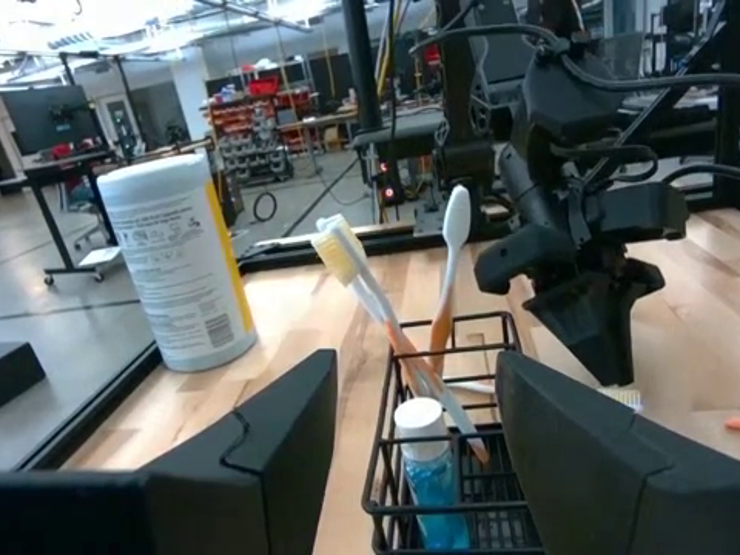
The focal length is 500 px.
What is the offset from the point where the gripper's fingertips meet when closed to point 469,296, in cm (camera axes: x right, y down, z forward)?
(10.2, 0.2, 45.6)

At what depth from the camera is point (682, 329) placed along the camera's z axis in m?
0.427

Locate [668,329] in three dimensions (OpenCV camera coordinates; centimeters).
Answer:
(26.0, 4.5, 43.1)

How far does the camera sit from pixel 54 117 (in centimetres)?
342.8

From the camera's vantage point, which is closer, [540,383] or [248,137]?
[540,383]

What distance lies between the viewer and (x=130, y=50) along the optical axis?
169.37 inches

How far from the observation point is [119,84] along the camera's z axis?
4397 mm

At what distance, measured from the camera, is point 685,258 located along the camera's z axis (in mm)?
538

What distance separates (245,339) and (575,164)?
0.363 meters

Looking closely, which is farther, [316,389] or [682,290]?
[682,290]

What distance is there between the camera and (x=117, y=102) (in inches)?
175.04

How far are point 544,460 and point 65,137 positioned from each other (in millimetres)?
4141

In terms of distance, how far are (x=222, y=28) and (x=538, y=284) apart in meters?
4.685

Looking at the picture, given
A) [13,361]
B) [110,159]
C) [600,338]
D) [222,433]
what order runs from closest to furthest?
[222,433] < [600,338] < [13,361] < [110,159]

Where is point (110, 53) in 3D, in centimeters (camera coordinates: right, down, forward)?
(-223.7, -193.2, 428.1)

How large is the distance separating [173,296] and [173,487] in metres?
0.480

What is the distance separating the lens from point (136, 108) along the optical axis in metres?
4.417

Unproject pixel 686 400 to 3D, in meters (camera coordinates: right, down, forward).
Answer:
(0.225, 0.087, 0.350)

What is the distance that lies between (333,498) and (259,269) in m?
0.487

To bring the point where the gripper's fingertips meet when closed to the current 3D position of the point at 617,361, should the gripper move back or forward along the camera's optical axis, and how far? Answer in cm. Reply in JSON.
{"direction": "forward", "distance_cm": 23.4}

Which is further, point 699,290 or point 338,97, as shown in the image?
point 338,97

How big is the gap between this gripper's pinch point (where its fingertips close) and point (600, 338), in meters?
0.278

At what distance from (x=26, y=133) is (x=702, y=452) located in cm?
414.1

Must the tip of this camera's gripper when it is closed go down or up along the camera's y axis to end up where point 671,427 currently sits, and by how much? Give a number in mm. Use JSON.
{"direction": "down", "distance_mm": 80}

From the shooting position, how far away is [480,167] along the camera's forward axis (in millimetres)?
682

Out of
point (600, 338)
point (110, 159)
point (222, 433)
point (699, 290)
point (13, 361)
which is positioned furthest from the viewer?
point (110, 159)

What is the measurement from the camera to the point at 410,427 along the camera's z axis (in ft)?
0.767
